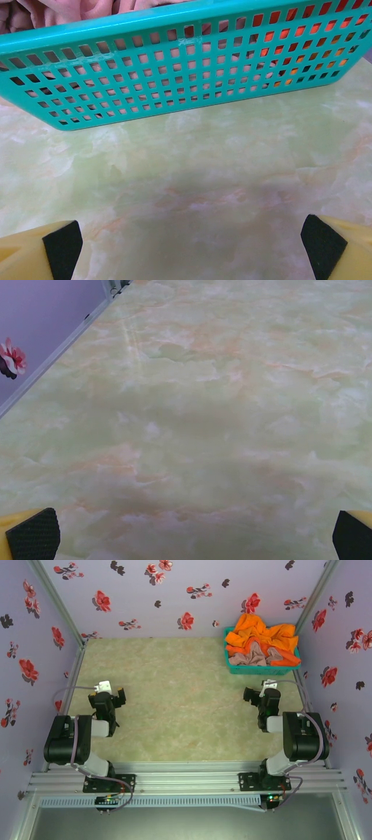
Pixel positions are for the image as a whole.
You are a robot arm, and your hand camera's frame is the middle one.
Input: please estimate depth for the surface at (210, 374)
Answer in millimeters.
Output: About 256 mm
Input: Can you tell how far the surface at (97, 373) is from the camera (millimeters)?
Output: About 273 mm
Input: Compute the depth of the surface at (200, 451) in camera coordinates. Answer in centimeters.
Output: About 20.1 cm
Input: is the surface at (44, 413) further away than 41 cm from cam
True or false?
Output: False
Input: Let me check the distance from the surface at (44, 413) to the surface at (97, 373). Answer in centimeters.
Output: About 6.1 cm
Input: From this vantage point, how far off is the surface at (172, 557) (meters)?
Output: About 0.156 m
